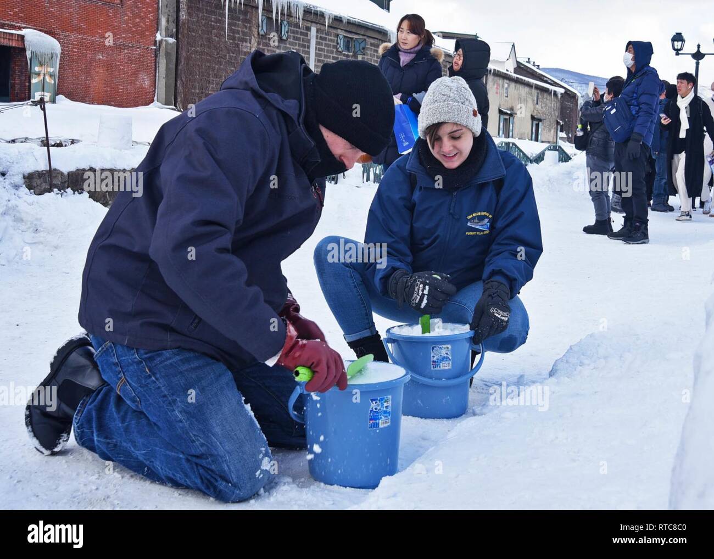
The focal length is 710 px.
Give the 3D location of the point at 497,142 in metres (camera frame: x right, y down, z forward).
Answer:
(4.34, -4.24, 21.97)

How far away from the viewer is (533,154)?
20.5 metres

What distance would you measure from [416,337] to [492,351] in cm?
58

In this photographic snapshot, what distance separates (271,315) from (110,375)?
63cm

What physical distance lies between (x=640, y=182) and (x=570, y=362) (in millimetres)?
4371

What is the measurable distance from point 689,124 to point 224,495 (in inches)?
376

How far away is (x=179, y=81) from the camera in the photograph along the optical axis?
1498 centimetres

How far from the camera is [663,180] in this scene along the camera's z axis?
10.9 metres

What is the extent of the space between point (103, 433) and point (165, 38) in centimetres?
1396

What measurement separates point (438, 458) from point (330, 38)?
661 inches

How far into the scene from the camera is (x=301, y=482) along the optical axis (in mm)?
2225

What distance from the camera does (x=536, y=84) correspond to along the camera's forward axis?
3044cm

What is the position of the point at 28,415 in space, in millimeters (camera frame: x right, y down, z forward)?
(-1058, 440, 2289)

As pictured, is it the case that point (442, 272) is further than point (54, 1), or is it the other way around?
point (54, 1)

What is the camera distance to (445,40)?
25766mm

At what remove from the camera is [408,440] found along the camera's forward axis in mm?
2549

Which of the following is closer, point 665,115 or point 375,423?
point 375,423

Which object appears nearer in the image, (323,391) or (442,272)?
(323,391)

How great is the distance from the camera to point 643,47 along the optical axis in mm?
6637

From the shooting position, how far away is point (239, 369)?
250 centimetres

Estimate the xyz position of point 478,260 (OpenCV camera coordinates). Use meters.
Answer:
(0.52, -0.08, 3.04)

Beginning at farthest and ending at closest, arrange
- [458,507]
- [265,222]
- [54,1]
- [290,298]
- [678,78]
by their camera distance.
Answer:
[54,1] → [678,78] → [290,298] → [265,222] → [458,507]

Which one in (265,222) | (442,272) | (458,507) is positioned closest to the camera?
(458,507)
